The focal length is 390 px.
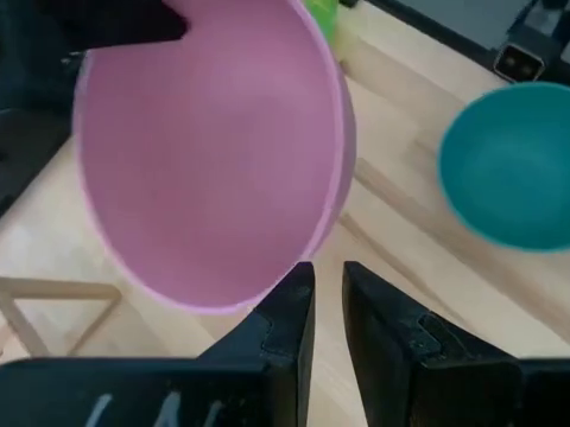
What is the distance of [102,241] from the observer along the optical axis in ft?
0.65

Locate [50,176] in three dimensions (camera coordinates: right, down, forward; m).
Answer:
(-0.328, -0.052, 0.546)

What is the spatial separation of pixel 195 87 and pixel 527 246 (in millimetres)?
283

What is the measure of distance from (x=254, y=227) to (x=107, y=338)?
0.35 meters

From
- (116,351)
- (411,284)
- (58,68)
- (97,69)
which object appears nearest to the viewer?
(58,68)

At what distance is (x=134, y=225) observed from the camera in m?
0.21

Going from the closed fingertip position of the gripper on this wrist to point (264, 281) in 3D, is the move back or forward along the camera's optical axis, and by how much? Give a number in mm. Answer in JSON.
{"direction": "forward", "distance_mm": 72}

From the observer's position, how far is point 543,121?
34.4 cm

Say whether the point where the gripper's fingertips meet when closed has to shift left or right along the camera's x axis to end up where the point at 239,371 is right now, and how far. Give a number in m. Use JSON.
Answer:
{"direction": "left", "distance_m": 0.018}

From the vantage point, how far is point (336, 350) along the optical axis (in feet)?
1.27

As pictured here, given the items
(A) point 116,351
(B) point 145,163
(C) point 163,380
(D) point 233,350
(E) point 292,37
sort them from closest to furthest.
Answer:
(C) point 163,380
(D) point 233,350
(E) point 292,37
(B) point 145,163
(A) point 116,351

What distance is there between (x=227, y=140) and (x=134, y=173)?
55 mm

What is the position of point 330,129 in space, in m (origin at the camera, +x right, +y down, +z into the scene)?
(0.020, -0.037, 0.169)

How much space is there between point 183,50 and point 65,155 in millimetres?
427

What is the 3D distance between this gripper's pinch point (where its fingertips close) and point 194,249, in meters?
0.12

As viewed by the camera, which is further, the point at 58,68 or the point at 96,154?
the point at 96,154

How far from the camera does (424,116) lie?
41.8 centimetres

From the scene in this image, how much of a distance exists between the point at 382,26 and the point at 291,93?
34.2 cm

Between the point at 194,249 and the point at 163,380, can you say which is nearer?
the point at 163,380

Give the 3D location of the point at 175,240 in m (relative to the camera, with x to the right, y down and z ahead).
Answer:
(-0.060, 0.015, 0.214)

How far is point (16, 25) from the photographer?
99 millimetres

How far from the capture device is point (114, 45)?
17.8 centimetres

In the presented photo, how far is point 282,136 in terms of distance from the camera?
194mm

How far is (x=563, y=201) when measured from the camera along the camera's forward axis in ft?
1.13

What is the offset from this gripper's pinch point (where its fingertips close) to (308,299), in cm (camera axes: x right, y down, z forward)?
(-0.9, -0.2, -2.8)

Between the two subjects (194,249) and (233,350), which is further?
(194,249)

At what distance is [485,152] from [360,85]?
160 millimetres
